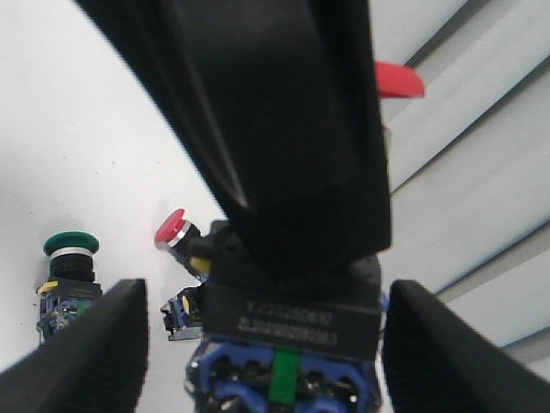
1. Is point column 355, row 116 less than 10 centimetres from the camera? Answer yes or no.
yes
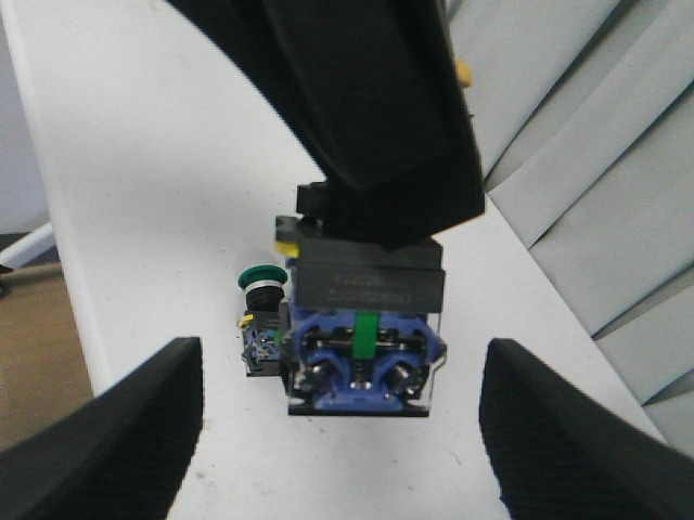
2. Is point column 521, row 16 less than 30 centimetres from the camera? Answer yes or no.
no
